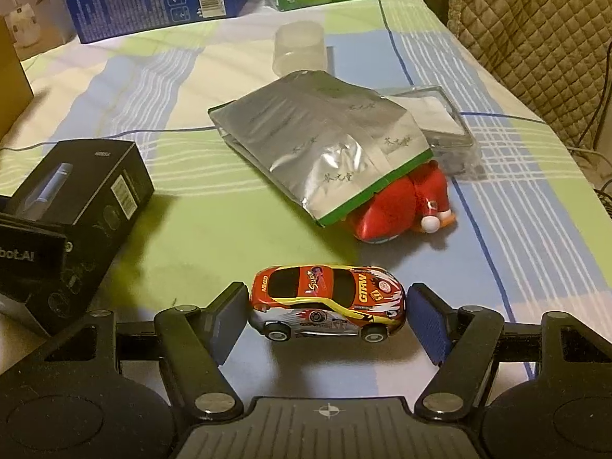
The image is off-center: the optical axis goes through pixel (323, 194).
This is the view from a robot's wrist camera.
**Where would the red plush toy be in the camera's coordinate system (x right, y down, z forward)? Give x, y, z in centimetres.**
4.5, 0.3, 20.2

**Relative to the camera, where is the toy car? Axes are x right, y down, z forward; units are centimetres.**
-1.2, 3.5, 13.0

